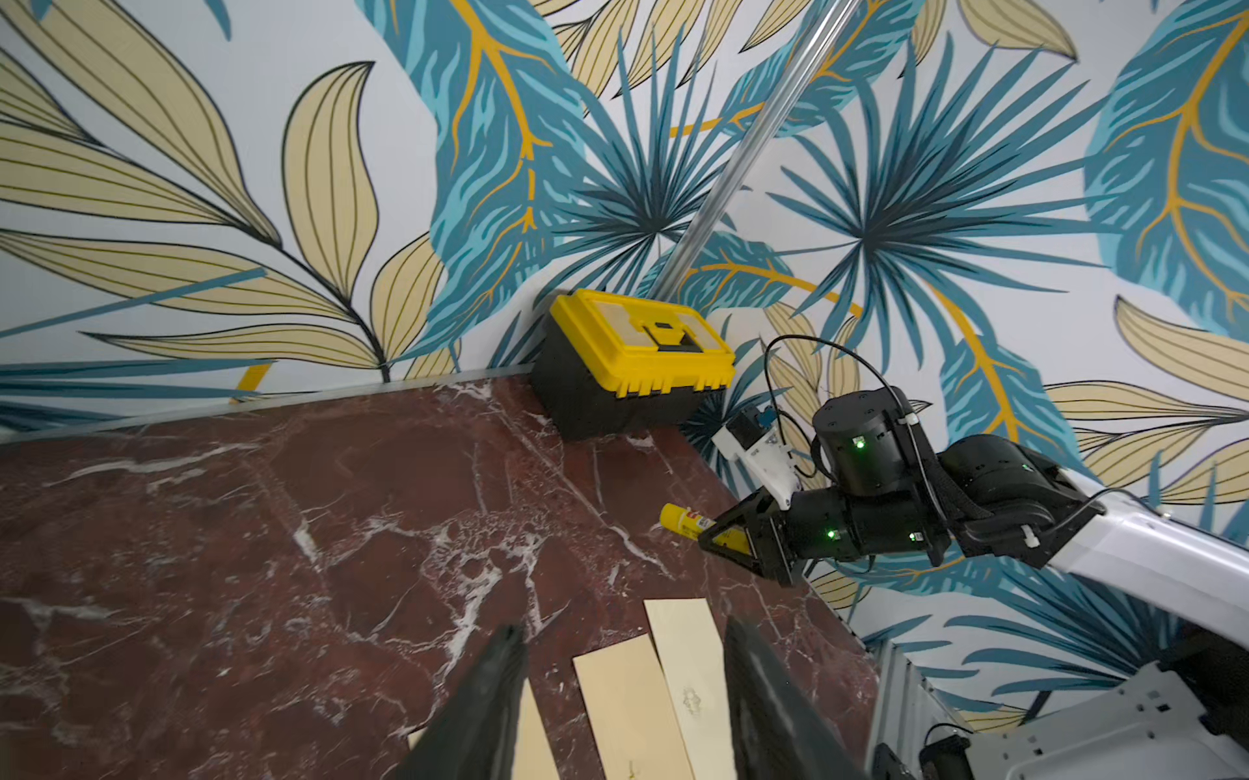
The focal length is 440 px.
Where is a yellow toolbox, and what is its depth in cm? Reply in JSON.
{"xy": [635, 359], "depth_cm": 61.6}
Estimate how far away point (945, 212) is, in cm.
65.5
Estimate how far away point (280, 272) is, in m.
0.423
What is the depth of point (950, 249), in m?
0.656
